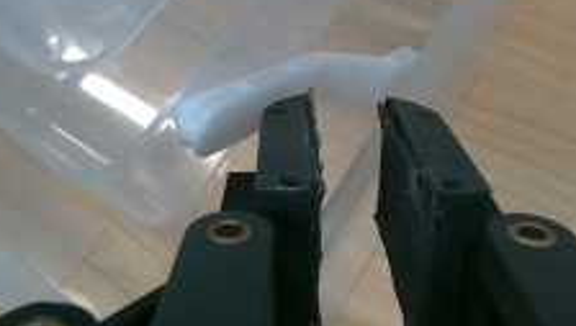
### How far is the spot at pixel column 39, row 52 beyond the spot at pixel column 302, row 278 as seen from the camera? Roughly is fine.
17 centimetres.

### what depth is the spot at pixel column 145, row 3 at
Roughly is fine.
25 centimetres.

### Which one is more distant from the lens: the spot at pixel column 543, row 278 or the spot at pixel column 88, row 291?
The spot at pixel column 88, row 291.

